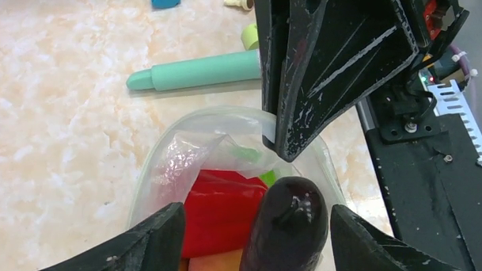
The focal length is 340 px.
Q: If a sensor reports each object's distance from the lens in meters, which reading would be higher, the red pepper at pixel (225, 196) or the eggplant at pixel (287, 238)?
A: the red pepper
Q: Would the lens need a shorter focus distance for the eggplant at pixel (287, 238) than for the red pepper at pixel (225, 196)?
A: yes
